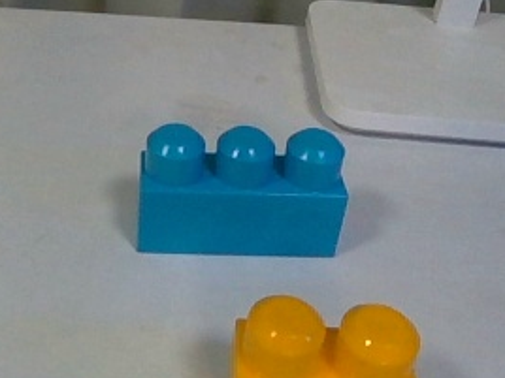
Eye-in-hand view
- What is the real-world size of the blue three-stud brick at its longest in inches? Number only.
= 4
- Is the breadth of the blue three-stud brick smaller than 1.9 in? Write 1 for yes and 0 for no.
= 0
- Say the depth of the blue three-stud brick. (Unit: inches) Number only.
= 13
